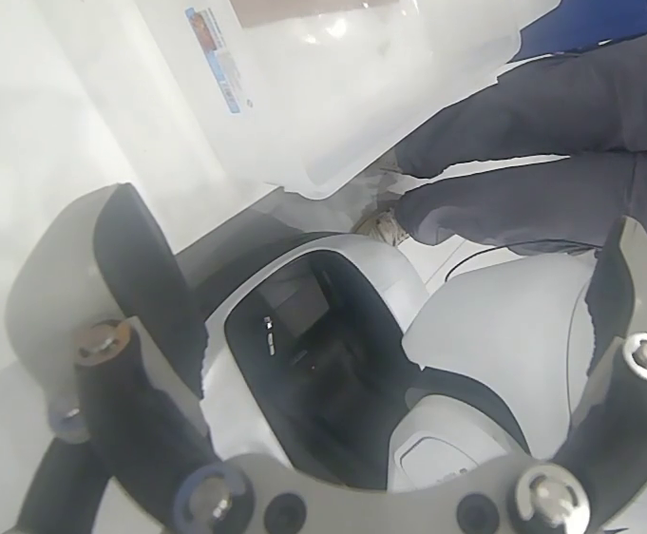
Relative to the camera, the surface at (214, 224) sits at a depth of 13 in.
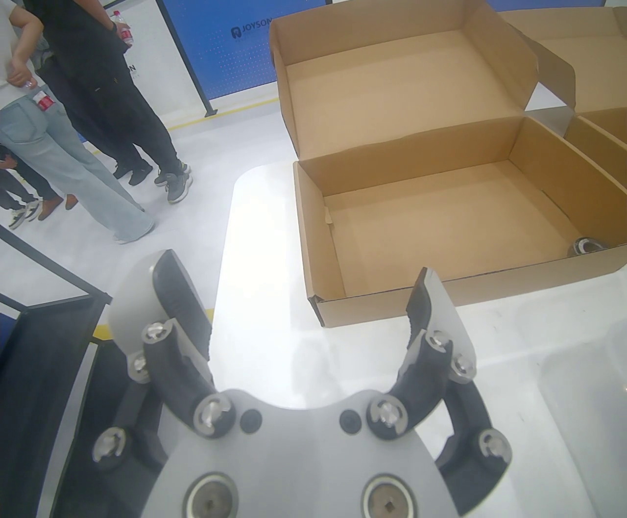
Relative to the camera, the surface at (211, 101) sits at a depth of 99 in.
